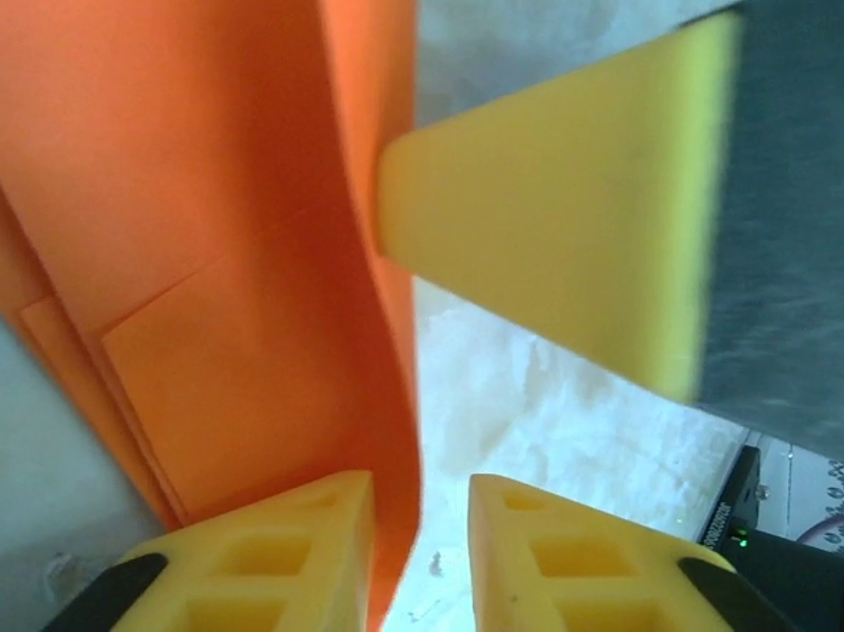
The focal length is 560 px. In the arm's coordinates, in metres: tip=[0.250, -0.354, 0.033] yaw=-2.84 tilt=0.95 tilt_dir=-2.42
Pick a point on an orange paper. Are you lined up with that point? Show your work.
Orange paper: pixel (184, 204)
Where the gripper would land, going straight down: (390, 487)
Error right in the picture ~ -0.030 m
Error up in the picture ~ 0.048 m
Picture right, in the arm's axes = (cos(yaw), sin(yaw)) = (cos(-2.84), sin(-2.84)) = (-0.955, -0.297)
Picture up, in the arm's axes = (-sin(yaw), cos(yaw)) = (0.297, -0.955)
Move = error right * picture right + error up * picture up = -0.030 * (-0.955, -0.297) + 0.048 * (0.297, -0.955) = (0.043, -0.037) m
Goal = tip + move = (0.250, -0.354) + (0.043, -0.037) = (0.293, -0.391) m
Length of the move = sqrt(0.043**2 + (-0.037)**2) = 0.057 m
Lined up (within 0.02 m)? 0.057 >= 0.02, so no
